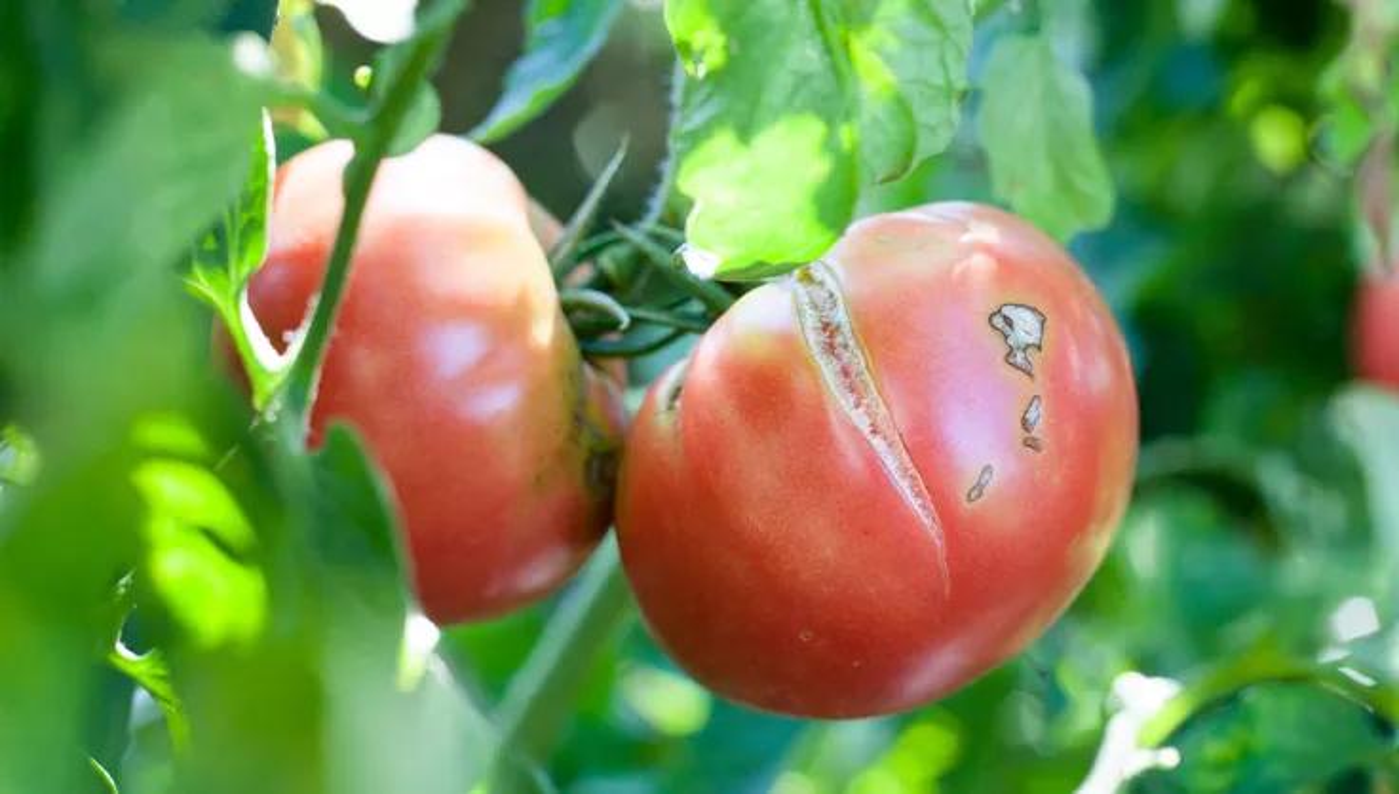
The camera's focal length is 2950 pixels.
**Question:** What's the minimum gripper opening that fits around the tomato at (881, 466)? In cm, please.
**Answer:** About 8.3 cm

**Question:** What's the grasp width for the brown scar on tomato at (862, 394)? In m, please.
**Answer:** About 0.006 m

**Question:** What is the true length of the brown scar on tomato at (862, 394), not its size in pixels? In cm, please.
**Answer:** About 5.2 cm

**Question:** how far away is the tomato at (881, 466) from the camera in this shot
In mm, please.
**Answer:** About 431 mm

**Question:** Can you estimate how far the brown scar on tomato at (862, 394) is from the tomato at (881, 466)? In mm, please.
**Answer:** About 11 mm

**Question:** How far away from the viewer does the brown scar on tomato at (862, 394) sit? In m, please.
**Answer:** About 0.434 m

